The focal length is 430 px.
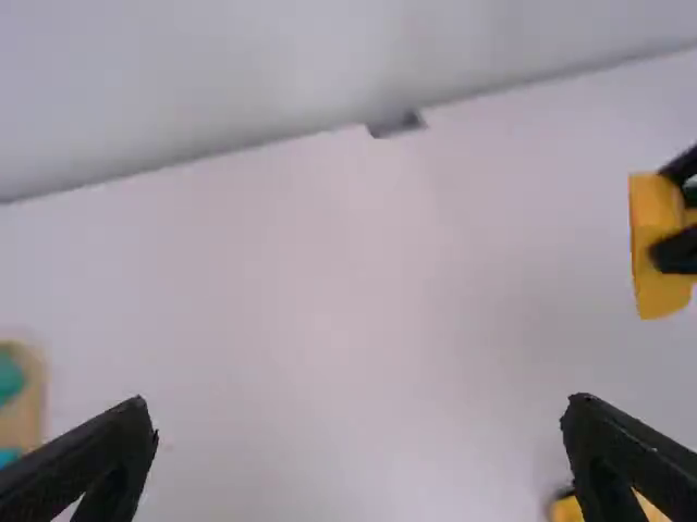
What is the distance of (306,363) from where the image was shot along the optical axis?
31.9cm

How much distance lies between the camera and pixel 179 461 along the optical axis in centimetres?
28.0

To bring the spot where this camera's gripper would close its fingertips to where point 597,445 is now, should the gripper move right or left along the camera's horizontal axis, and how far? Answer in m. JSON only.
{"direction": "right", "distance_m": 0.046}

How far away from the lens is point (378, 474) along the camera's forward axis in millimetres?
281

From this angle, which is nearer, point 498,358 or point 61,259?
point 498,358

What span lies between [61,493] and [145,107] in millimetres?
407

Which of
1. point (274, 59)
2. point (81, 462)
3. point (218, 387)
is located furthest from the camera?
point (274, 59)

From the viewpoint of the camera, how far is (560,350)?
332 mm

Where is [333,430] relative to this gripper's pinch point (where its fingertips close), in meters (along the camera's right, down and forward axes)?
(-0.017, 0.080, 0.200)

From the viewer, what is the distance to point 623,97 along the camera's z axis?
0.50 meters

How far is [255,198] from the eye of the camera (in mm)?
399

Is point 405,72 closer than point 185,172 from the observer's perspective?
No

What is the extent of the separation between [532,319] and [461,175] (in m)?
0.16

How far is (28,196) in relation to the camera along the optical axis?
0.40 m

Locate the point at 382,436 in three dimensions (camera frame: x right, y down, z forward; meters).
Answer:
(0.017, 0.119, 0.294)

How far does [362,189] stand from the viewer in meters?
0.41

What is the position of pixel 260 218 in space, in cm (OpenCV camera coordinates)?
(-8.8, -4.3, 38.8)

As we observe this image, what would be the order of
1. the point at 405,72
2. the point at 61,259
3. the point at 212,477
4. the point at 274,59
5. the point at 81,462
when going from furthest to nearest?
the point at 405,72 > the point at 274,59 > the point at 61,259 > the point at 212,477 > the point at 81,462

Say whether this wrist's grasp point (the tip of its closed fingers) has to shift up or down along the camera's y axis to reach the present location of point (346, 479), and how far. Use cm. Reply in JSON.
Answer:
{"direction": "down", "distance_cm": 10.7}

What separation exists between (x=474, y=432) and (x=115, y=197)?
37.0 cm

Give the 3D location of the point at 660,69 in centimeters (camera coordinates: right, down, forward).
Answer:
(38.3, -24.9, 53.3)

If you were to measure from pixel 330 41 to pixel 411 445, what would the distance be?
1.207 feet

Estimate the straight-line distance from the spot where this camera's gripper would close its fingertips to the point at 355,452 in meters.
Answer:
0.21

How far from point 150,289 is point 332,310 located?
0.490ft

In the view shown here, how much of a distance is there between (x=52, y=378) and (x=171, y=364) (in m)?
0.08

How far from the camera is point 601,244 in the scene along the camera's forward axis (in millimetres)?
387

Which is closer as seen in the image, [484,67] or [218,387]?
[218,387]
